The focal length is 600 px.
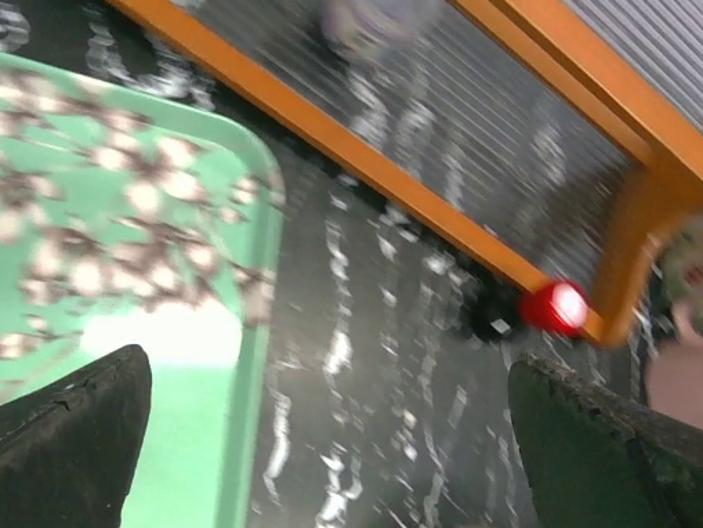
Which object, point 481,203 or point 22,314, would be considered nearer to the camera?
point 22,314

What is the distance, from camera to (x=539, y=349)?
0.460 meters

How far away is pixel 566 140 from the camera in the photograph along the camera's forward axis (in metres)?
0.505

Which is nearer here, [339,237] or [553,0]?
[553,0]

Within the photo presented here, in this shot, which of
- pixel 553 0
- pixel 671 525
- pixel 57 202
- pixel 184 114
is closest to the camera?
pixel 671 525

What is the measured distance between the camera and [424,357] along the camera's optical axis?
413 millimetres

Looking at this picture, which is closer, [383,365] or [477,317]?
[383,365]

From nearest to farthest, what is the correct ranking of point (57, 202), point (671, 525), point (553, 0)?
point (671, 525), point (553, 0), point (57, 202)

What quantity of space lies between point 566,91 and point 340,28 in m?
0.221

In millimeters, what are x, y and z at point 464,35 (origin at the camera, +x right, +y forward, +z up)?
(88, 475, 179)

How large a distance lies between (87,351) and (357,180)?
7.99 inches

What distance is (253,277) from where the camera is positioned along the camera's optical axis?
0.357 m

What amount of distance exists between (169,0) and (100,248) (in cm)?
14.9

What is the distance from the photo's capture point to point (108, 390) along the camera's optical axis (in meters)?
0.119

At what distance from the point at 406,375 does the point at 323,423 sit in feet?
0.224

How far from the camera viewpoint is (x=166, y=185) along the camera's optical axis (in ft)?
1.141

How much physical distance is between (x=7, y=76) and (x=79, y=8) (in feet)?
0.207

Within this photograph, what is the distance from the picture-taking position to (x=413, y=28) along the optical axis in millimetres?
374

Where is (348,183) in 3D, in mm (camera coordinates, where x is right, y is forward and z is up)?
(-2, 408, 54)

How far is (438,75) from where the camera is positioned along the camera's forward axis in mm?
457

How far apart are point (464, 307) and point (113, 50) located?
28.4 centimetres

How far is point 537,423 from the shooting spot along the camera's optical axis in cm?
12.7

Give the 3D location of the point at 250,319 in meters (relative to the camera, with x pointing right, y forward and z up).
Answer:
(-0.060, 0.351, -0.033)
